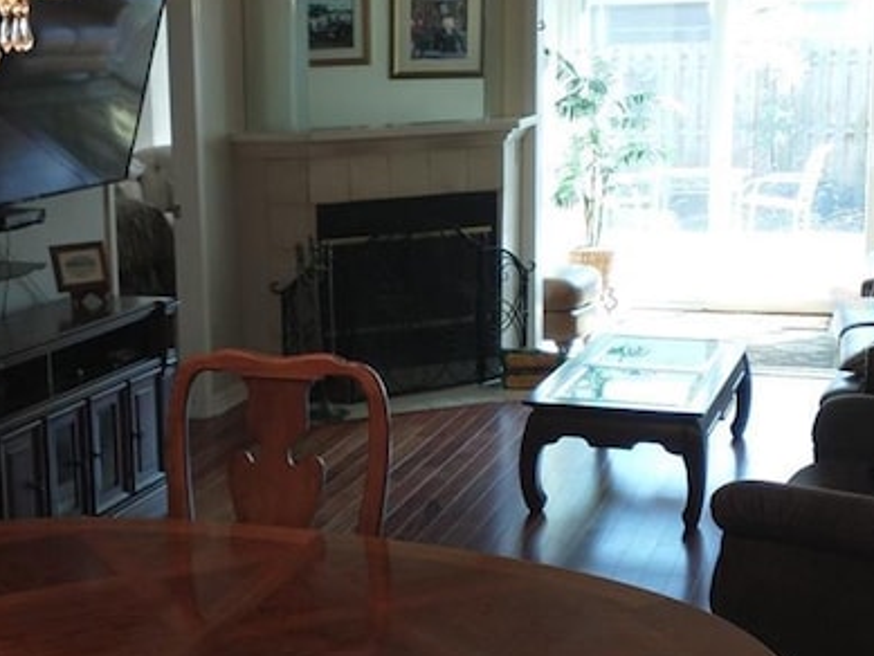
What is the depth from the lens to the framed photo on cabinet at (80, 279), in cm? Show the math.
Edge pixels: (80, 242), (80, 318)
Physical size parallel to the image plane ≈ 26.5 cm
Apparent size = 318 − 242 = 76 px
Focal length ≈ 1470 px
Depth = focal length × physical size ÷ apparent size = 1470 × 26.5 ÷ 76 = 512.6 cm
